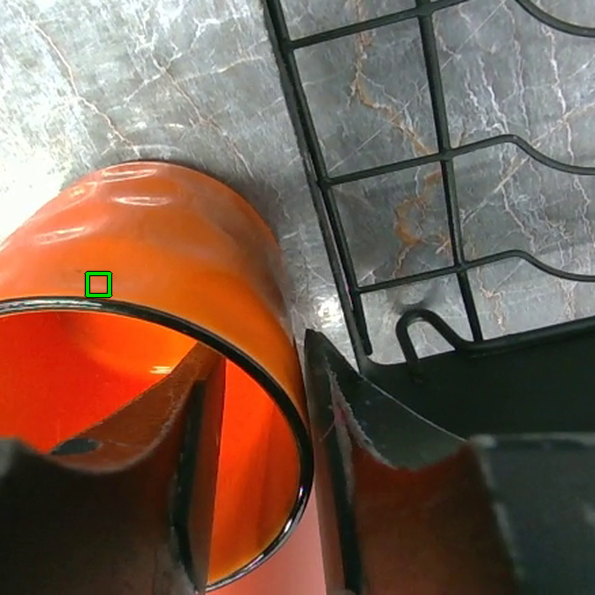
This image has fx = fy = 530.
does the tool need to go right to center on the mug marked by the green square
no
